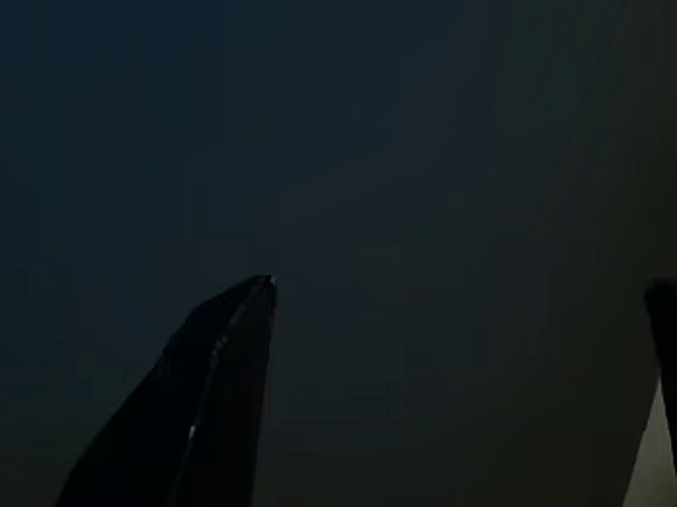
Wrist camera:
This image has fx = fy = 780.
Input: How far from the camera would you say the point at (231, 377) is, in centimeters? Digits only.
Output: 9.2
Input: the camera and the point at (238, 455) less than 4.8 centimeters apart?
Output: No
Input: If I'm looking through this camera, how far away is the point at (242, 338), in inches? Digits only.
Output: 3.8
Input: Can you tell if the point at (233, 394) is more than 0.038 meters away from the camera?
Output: Yes
